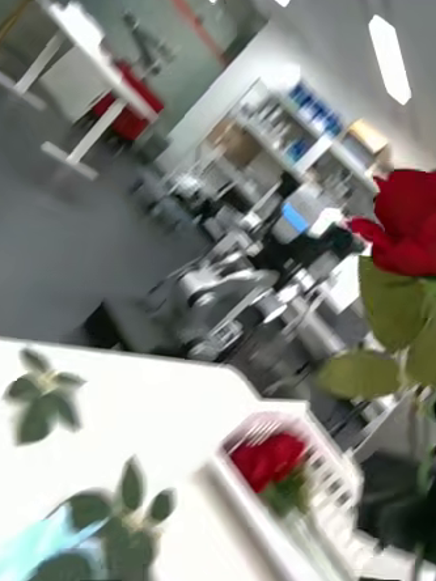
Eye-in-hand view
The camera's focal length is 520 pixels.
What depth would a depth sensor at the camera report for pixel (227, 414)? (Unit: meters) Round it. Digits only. 1.0
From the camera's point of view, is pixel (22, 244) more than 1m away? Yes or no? yes
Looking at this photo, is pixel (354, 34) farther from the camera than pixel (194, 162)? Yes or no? no
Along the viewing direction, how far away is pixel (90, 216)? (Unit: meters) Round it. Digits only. 4.0
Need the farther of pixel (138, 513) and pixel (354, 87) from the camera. pixel (354, 87)
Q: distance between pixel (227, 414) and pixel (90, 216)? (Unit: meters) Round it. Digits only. 3.3
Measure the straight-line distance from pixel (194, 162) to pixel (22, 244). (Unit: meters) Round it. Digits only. 4.0
